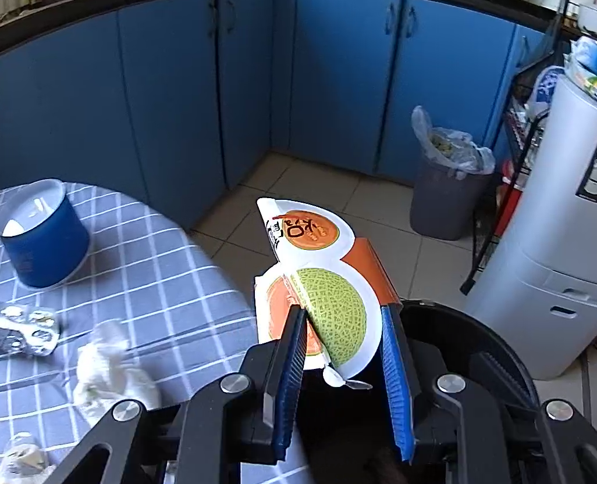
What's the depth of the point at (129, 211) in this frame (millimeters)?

It's roughly 303mm from the lens.

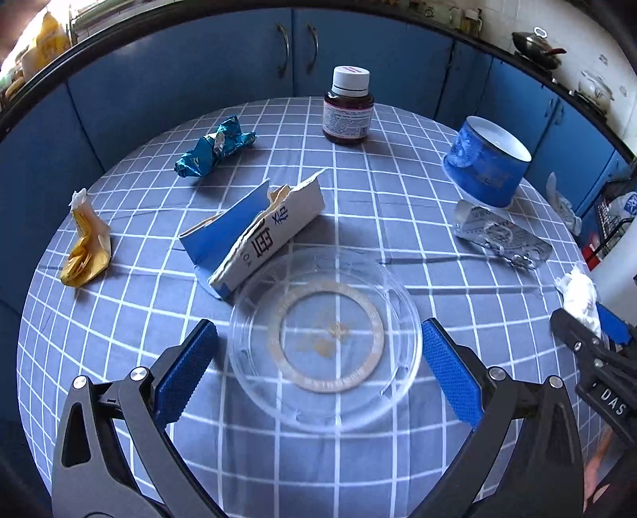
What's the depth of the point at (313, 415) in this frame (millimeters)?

It's roughly 94mm from the lens.

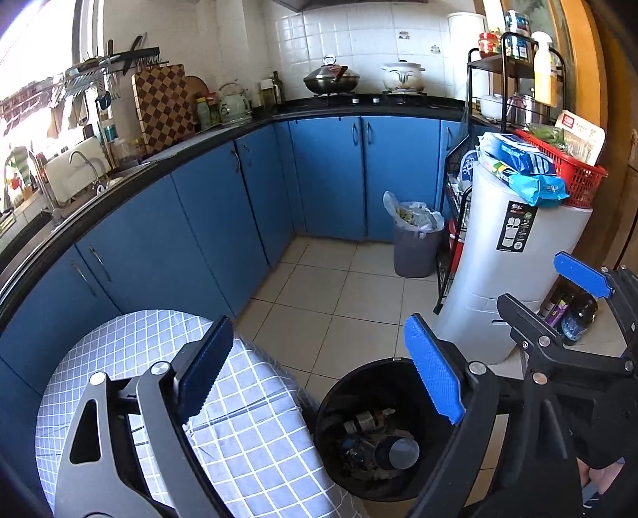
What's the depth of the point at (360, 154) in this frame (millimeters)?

It's roughly 1127mm from the lens.

